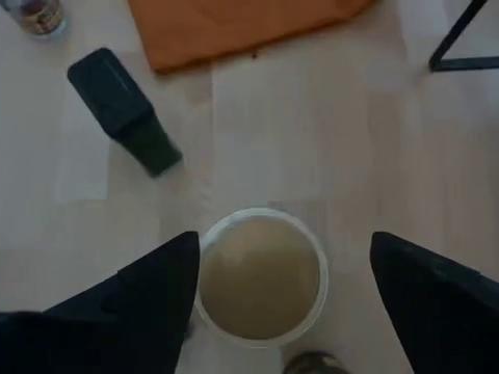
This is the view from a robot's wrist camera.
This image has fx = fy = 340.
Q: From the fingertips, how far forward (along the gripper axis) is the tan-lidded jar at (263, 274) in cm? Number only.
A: 2.4
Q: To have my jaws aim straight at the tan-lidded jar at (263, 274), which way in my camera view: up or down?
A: down
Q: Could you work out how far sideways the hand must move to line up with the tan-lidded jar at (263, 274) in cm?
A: left 0.6
